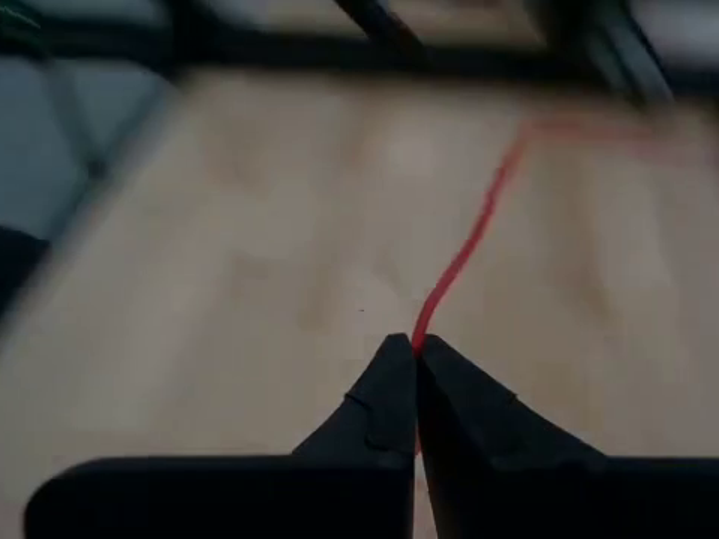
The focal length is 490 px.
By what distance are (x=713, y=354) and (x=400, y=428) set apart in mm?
300

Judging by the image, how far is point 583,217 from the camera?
35.3 cm

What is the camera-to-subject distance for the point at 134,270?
1.119 feet

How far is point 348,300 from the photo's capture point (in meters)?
0.317

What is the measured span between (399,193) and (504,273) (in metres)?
0.104

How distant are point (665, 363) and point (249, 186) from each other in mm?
314

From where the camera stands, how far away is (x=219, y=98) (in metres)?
0.472

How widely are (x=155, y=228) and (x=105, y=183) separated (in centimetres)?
7.7

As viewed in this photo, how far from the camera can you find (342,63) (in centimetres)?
47.7

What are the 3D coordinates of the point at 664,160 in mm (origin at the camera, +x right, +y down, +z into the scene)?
(249, -88, 389)

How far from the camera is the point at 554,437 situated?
0.062 m

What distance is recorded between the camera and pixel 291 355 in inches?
11.57

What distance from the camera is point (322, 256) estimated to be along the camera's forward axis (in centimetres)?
34.1

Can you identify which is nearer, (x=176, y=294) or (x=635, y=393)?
(x=635, y=393)

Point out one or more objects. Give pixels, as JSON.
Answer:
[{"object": "red cord", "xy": [420, 337]}]

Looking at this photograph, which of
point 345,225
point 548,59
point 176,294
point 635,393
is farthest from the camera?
point 548,59

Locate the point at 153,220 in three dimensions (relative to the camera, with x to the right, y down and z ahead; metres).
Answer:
(-0.156, -0.037, 0.371)
